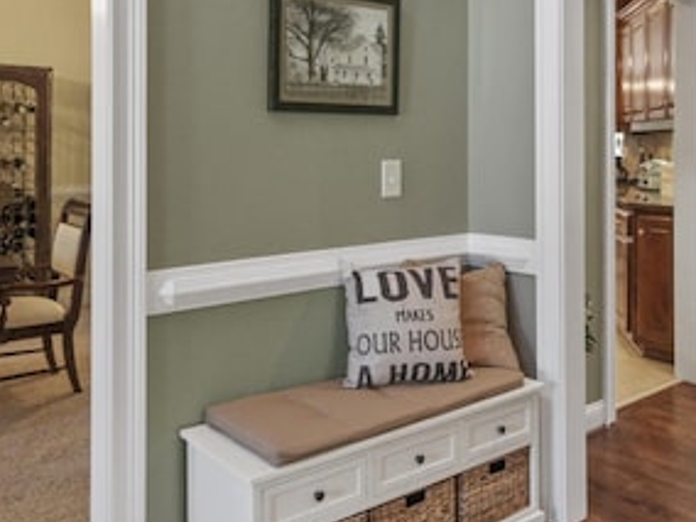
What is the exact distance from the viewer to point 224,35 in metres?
2.19

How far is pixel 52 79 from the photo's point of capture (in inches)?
225

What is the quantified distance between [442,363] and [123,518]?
1.03 m

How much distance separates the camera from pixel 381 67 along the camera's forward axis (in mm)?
2546

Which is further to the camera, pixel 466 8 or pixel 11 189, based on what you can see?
pixel 11 189

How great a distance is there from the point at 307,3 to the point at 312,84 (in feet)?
0.88

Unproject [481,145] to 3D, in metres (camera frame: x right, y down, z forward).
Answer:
(0.53, -0.46, 2.82)

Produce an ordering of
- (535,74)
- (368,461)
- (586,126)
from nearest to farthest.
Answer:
(368,461) → (535,74) → (586,126)

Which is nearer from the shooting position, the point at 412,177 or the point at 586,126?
the point at 412,177

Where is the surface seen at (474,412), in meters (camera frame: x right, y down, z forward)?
(0.40, 0.47, 2.37)

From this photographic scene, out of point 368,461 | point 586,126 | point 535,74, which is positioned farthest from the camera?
point 586,126

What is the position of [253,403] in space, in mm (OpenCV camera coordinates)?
(-278, 414, 2303)

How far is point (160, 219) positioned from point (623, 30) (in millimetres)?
4192

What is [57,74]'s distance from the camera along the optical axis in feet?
19.0

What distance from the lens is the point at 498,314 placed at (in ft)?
8.77

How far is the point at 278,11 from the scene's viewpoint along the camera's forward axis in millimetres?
2262

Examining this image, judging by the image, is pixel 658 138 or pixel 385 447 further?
pixel 658 138

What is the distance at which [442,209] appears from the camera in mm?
2815

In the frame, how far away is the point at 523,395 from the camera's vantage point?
8.21 ft

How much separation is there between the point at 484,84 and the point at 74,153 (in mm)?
4263

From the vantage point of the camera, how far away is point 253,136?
2298 millimetres

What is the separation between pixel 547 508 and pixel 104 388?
1.60 meters

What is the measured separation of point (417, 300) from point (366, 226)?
0.34 m
